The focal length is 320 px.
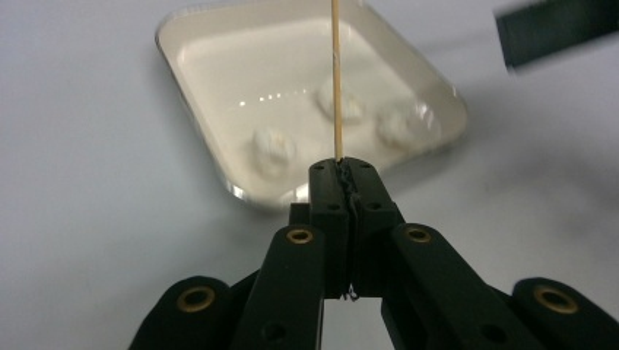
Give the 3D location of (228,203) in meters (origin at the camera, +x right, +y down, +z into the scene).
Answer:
(-0.039, 0.013, 0.151)

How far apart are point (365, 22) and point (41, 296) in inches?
9.57

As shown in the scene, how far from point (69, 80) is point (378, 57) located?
194mm

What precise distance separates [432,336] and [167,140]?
154mm

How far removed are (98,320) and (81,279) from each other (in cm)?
1.8

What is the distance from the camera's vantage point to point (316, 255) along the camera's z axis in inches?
2.58

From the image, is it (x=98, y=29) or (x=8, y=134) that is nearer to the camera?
(x=8, y=134)

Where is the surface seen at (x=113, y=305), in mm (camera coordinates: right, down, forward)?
(-75, 50, 121)

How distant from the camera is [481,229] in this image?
16.6cm

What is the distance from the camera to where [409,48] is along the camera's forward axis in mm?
211

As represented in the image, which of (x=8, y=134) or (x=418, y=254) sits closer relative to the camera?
(x=418, y=254)

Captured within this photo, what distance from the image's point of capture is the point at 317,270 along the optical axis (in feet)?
0.201

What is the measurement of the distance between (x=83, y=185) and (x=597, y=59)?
1.320 feet

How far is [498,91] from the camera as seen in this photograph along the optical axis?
0.234 metres

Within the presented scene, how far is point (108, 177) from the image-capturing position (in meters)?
0.149

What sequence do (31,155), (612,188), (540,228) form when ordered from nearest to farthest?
(31,155)
(540,228)
(612,188)

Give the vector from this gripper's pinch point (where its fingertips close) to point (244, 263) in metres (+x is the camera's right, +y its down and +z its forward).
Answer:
(-0.038, 0.031, 0.024)

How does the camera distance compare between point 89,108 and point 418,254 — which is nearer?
point 418,254

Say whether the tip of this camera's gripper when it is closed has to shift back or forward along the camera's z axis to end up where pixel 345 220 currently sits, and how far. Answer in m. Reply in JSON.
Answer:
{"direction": "back", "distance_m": 0.037}

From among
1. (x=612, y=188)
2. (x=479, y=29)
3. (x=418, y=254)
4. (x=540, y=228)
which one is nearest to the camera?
(x=418, y=254)

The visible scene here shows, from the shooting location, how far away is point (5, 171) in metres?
0.143

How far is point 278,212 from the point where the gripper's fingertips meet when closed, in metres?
0.044

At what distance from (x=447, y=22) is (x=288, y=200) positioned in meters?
0.234

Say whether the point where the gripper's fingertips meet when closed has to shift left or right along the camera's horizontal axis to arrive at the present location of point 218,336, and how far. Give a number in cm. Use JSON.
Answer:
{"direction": "left", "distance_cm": 2.5}

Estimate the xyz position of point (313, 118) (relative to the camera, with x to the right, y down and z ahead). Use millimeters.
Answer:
(2, -33, 187)

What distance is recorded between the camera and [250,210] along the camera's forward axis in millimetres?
151

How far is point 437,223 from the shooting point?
163mm
